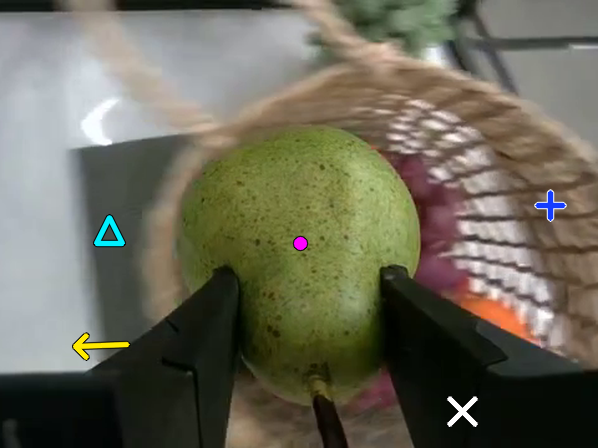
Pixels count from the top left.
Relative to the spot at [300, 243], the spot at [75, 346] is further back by 9.5 inches.
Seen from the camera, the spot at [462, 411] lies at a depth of 2.6 inches.
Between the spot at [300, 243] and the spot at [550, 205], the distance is 11.0 inches.
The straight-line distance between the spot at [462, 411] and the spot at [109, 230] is 15.0 inches.
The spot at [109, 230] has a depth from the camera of 15.1 inches.
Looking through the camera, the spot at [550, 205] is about 12.2 inches away.
